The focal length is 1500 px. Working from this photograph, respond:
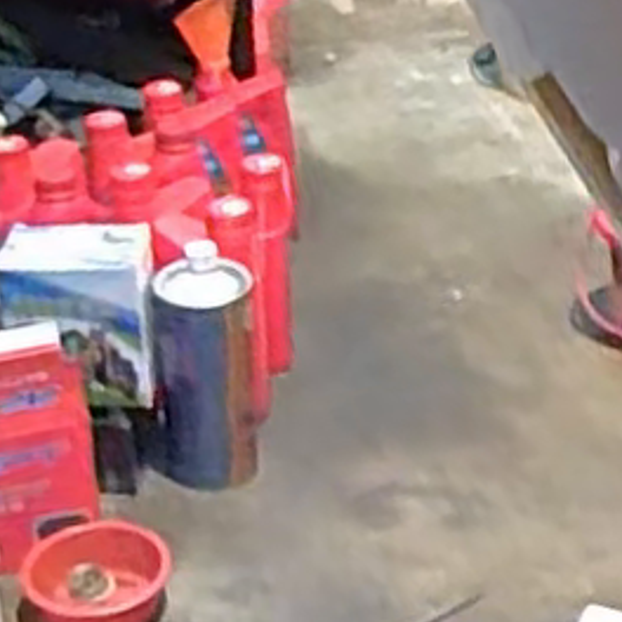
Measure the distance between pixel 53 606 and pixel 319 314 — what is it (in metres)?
0.67

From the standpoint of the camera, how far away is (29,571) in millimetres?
1260

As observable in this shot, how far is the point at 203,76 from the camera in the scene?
173.0cm

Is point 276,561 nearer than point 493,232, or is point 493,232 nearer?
point 276,561

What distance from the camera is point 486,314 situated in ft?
5.68

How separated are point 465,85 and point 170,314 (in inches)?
44.78

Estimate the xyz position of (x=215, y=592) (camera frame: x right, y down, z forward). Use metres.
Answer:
(-0.082, 0.243, 1.283)

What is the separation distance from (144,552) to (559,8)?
1011mm

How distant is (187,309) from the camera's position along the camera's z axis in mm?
1338

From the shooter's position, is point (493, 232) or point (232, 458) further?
point (493, 232)

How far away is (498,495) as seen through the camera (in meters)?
1.37

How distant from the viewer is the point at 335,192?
2.17 m

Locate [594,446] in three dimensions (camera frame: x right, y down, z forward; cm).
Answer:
(27.2, 13.1, 145.0)

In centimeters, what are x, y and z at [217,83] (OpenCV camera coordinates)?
(-10.8, -26.2, 175.3)

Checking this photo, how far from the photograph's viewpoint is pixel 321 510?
1.38m

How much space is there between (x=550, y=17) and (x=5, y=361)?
36.61 inches

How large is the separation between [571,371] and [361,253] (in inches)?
15.49

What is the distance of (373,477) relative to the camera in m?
1.41

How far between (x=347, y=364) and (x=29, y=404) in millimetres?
584

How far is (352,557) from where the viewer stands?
51.33 inches
